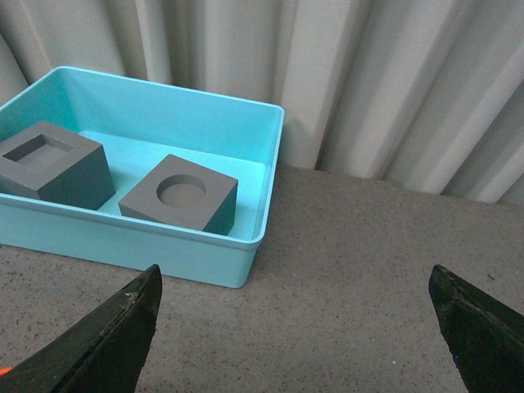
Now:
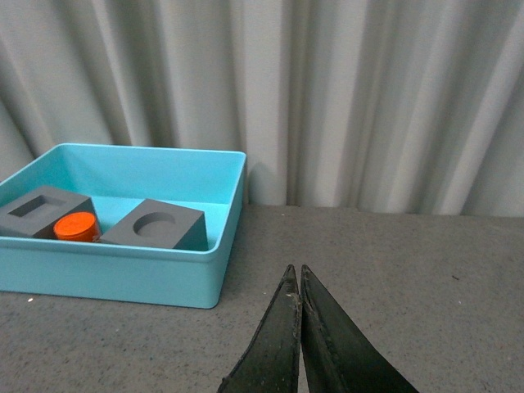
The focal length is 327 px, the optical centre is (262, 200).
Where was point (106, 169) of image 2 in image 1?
[115, 104]
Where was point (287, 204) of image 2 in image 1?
[316, 168]
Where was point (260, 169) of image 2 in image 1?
[295, 126]
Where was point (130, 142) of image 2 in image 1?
[146, 75]
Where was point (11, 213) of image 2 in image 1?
[6, 156]
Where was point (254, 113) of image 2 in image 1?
[302, 61]
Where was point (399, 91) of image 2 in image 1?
[477, 58]
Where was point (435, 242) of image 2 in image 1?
[471, 233]
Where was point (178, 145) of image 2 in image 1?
[203, 85]
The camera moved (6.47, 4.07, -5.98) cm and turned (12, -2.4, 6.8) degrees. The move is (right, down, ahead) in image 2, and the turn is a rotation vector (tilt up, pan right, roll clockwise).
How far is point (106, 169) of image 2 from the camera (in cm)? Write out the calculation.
In image 1: (115, 104)
Lens distortion: small
Without the rotation = (115, 104) rotated by (-12, 2.4, -6.8) degrees = (130, 192)
Disparity in x = 130 - 106 = 24 px
Pixels from centre = 130 - 262 = -132 px
Depth = (focal length * move right - pixels from centre * move ahead) / disparity = (327 * 6.47 - (-132) * (-5.98)) / 24 = (2115.69 - 789.36) / 24 = 1326.33 / 24 = 55.3 cm
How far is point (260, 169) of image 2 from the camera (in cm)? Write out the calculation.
In image 1: (295, 126)
Lens distortion: small
Without the rotation = (295, 126) rotated by (-12, 2.4, -6.8) degrees = (303, 191)
Disparity in x = 303 - 260 = 43 px
Pixels from centre = 303 - 262 = 41 px
Depth = (focal length * move right - pixels from centre * move ahead) / disparity = (327 * 6.47 - 41 * (-5.98)) / 43 = (2115.69 - (-245.18)) / 43 = 2360.87 / 43 = 54.9 cm
